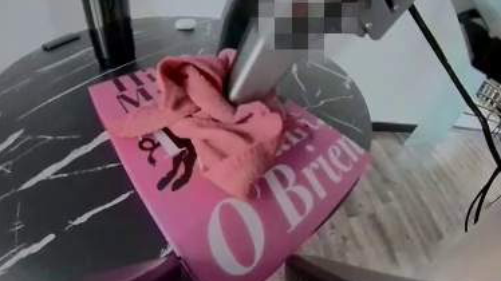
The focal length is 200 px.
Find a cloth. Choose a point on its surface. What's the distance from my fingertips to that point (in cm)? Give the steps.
Where the fingertips would meet: pixel (245, 250), depth ≈ 11.0 cm
Cloth: pixel (205, 126), depth ≈ 12.7 cm
Ahead = object depth − fingertip depth = 12.7 − 11.0 = 1.7 cm
Right of the fingertips ≈ -2.5 cm
Down from the fingertips ≈ -7.4 cm
Distance = √(ahead² + right² + down²) = √(1.7² + (-2.5)² + (-7.4)²) = 8.0 cm
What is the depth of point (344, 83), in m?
0.327
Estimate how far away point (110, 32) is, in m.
0.264
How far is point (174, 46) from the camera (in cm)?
38.5
